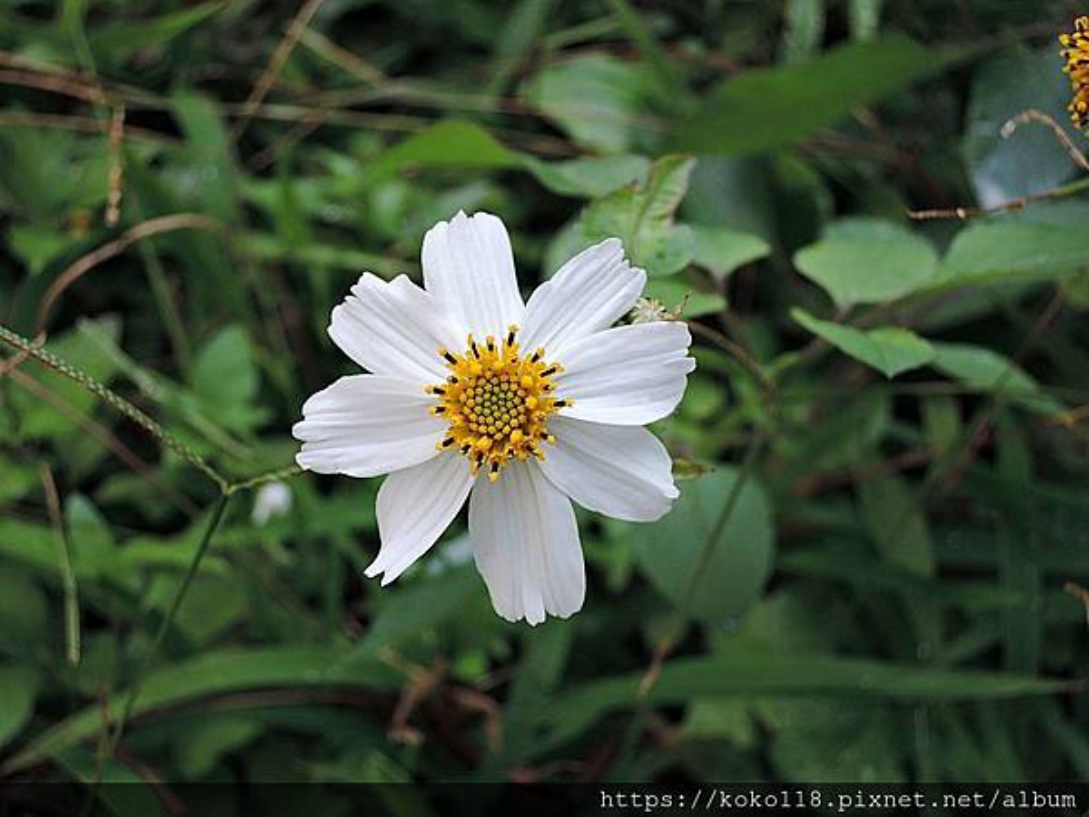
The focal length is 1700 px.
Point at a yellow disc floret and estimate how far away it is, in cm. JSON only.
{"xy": [496, 402], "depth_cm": 13.1}
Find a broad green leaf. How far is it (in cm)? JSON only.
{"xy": [786, 683], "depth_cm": 16.6}
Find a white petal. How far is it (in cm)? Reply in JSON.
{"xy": [527, 545], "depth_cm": 13.0}
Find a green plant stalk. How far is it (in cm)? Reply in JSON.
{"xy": [166, 623], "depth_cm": 14.4}
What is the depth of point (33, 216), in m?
0.203
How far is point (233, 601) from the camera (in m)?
0.184
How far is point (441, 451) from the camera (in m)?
0.131
